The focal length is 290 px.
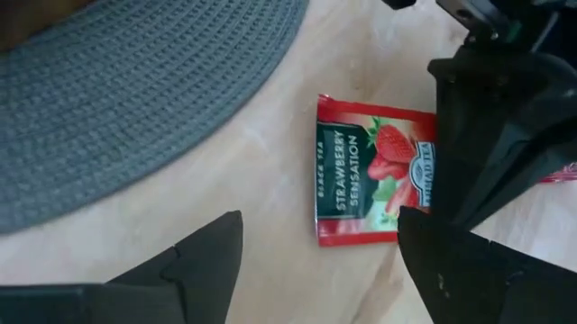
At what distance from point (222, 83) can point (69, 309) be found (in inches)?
4.36

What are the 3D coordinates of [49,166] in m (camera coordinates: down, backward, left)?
(0.001, -0.106, 0.089)

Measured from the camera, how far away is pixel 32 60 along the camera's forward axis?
114 millimetres

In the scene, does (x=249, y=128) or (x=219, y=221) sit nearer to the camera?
(x=219, y=221)

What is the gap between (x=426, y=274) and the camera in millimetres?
87

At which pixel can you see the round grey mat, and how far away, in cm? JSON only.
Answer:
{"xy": [135, 99], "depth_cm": 12.1}

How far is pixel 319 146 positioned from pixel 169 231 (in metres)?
0.07

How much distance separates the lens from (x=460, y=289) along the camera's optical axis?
0.07m

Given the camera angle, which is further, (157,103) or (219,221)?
(157,103)

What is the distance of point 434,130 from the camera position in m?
0.15

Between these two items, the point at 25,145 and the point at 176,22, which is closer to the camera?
the point at 25,145

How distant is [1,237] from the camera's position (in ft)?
0.32

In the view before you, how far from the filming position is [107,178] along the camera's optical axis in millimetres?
110

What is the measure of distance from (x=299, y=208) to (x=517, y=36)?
0.11m

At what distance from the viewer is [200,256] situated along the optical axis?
70 mm

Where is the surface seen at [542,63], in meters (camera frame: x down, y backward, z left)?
(-0.038, -0.109, -0.095)

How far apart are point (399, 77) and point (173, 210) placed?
13.6 centimetres

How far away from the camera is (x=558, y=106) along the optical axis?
0.11 meters

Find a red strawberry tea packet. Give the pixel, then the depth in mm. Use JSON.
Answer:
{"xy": [366, 184], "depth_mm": 136}
